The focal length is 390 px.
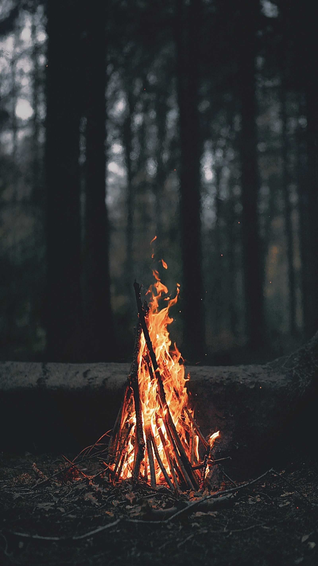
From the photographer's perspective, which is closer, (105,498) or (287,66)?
(105,498)

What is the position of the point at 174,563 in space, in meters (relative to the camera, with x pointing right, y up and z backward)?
(0.09, -1.53, -2.11)

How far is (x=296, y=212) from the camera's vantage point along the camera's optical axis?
17.1 meters

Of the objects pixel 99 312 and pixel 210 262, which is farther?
pixel 210 262

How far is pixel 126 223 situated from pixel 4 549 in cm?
1483

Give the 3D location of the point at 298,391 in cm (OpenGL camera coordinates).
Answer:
(138, -107, -380)

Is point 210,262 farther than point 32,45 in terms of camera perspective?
Yes

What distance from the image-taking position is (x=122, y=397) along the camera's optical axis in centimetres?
345

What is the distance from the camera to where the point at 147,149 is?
13.4m

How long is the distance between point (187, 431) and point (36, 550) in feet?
5.43

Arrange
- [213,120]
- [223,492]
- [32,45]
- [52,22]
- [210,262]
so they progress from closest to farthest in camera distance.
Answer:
1. [223,492]
2. [52,22]
3. [32,45]
4. [213,120]
5. [210,262]

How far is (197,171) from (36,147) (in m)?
7.38

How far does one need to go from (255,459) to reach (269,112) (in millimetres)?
12435

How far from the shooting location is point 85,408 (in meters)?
4.20

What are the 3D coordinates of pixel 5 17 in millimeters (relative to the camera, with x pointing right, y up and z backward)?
(-3649, 6315, -9195)

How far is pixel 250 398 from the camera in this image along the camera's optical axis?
12.6ft

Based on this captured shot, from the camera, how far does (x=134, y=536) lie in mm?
2354

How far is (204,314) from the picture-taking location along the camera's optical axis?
30.2ft

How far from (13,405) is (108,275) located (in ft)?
14.0

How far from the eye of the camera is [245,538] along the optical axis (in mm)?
2391

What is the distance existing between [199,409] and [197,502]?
1.32m

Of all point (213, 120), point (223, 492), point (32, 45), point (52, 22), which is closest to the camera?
point (223, 492)

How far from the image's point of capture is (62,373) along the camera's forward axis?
4.36 metres
